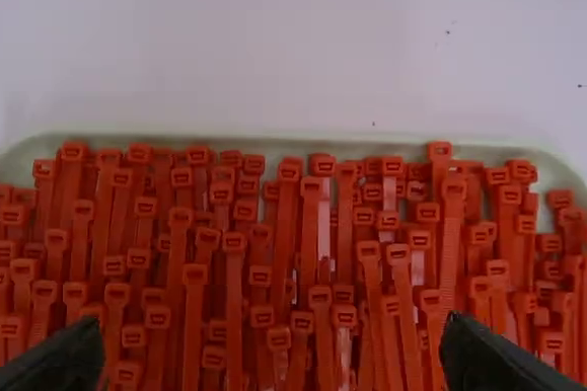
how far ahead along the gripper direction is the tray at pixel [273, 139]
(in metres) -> 0.093 m
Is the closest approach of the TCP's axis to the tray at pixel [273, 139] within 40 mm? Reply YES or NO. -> YES
